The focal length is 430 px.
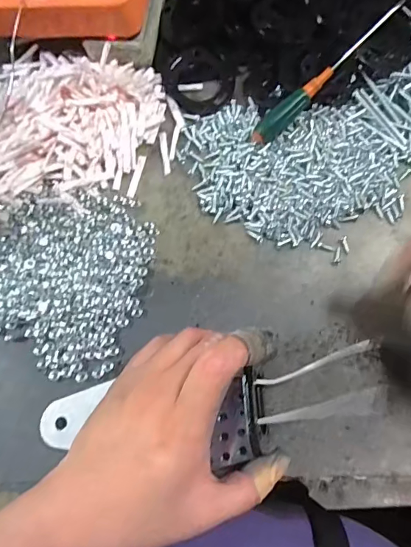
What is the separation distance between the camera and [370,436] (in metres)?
0.28

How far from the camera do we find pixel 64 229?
0.34 metres

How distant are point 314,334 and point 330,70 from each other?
0.644 ft

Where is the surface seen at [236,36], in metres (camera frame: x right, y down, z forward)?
(0.027, -0.199, 0.355)

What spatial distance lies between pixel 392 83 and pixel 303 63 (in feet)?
0.24

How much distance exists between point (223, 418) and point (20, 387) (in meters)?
0.15

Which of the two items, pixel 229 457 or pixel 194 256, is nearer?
pixel 229 457

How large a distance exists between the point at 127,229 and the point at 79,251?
3.8 centimetres

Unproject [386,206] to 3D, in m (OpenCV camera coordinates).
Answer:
(0.138, -0.051, 0.312)

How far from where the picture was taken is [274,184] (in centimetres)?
32.3

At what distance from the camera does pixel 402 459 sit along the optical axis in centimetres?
27.0

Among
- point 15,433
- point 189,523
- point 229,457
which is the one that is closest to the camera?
point 189,523

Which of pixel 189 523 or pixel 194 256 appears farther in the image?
pixel 194 256

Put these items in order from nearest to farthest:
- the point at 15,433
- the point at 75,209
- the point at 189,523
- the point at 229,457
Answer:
the point at 189,523 → the point at 229,457 → the point at 15,433 → the point at 75,209

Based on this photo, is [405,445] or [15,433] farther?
[15,433]

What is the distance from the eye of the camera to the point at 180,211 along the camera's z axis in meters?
0.34

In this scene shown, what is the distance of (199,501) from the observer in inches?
9.30

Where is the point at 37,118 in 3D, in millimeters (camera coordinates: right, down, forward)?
(-122, -115, 336)

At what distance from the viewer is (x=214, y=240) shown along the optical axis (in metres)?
0.33

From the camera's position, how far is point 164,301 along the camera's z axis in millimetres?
321

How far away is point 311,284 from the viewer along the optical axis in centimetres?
30.9

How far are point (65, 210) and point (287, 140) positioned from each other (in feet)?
0.59

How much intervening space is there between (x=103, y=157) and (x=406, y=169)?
0.772 feet
